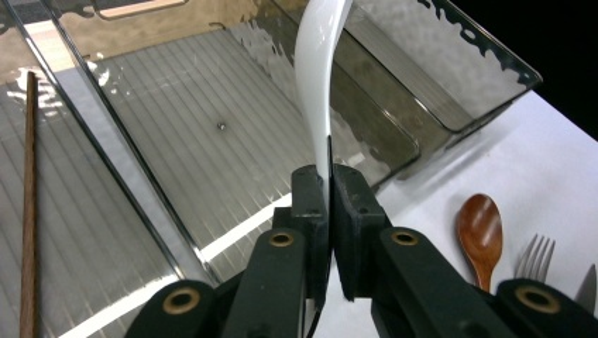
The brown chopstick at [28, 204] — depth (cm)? 20.5 centimeters
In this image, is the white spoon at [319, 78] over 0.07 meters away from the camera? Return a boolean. true
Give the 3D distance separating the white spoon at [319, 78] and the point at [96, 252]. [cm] 19.4 centimeters
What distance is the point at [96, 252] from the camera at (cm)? 20.1 centimeters
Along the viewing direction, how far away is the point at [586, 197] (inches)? 12.8 inches
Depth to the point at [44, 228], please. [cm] 20.1 centimeters
